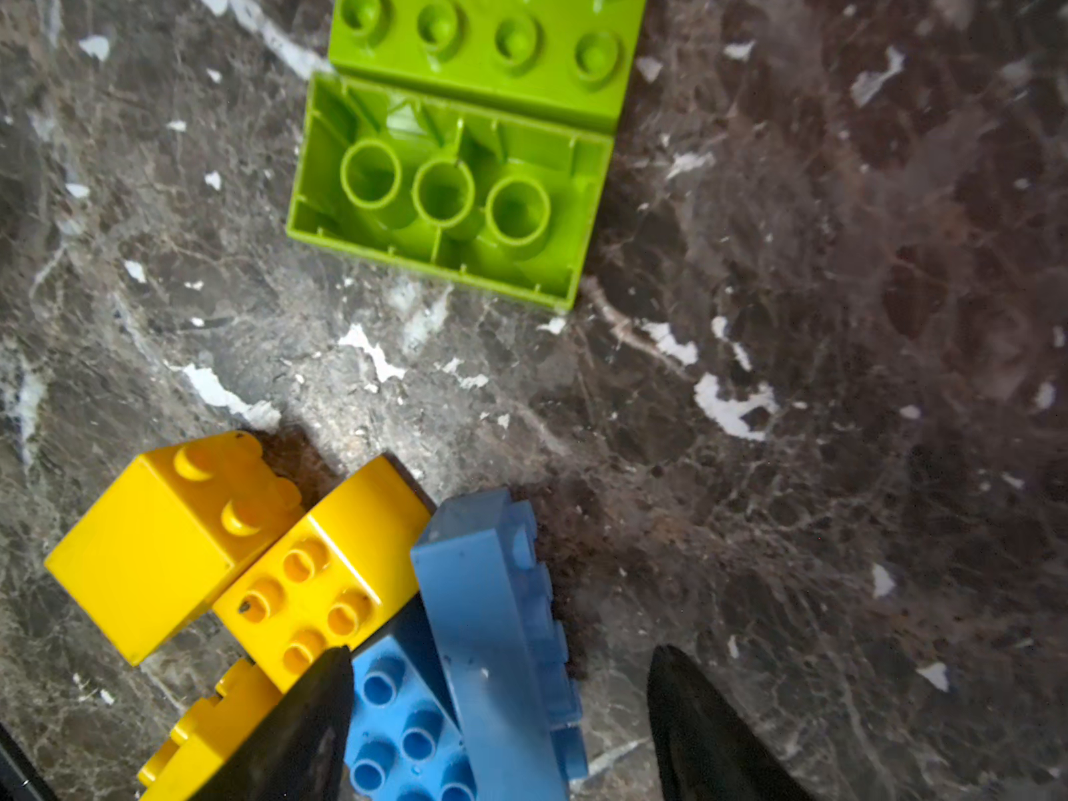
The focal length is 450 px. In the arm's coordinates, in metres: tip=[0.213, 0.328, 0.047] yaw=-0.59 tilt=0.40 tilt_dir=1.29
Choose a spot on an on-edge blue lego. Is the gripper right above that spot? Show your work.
On-edge blue lego: pixel (485, 591)
Going straight down, the gripper lands at: (493, 665)
Error right in the picture ≈ -0.001 m
Error up in the picture ≈ 0.016 m
Picture right, in the arm's axes = (cos(yaw), sin(yaw)) = (cos(-0.59), sin(-0.59)) = (0.831, -0.556)
Picture up, in the arm's axes = (-sin(yaw), cos(yaw)) = (0.556, 0.831)
Move = error right · picture right + error up · picture up = -0.001 · (0.831, -0.556) + 0.016 · (0.556, 0.831) = (0.008, 0.014) m
Target = tip + move = (0.213, 0.328) + (0.008, 0.014) = (0.221, 0.342) m
Distance to move = √(0.008² + 0.014²) = 0.016 m
Lined up (within 0.02 m)? 0.016 < 0.02, so yes
